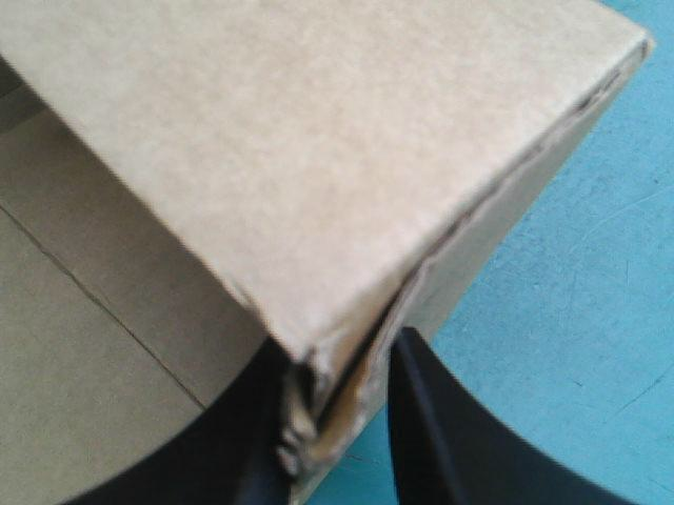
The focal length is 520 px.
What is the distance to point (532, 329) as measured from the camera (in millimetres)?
257

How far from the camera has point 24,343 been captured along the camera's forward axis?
9.99 inches

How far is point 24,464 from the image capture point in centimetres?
23.6

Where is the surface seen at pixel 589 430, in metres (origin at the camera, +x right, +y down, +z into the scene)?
(0.116, 0.093, 0.240)

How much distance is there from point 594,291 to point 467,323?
67 millimetres

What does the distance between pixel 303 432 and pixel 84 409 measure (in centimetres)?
18.7

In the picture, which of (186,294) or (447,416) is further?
(186,294)

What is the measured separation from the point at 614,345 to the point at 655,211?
0.257 ft

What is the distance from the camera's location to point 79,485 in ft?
0.764

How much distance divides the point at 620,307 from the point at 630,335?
14mm

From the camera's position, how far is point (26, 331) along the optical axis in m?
0.256

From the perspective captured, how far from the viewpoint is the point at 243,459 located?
2.73 inches

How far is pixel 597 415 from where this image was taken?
24.3 cm

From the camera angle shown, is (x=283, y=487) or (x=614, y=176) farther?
(x=614, y=176)

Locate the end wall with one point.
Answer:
(317, 158)

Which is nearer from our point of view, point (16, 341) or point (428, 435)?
point (428, 435)

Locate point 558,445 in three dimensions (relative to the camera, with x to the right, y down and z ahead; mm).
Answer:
(101, 99, 238)

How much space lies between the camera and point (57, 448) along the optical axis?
238 millimetres
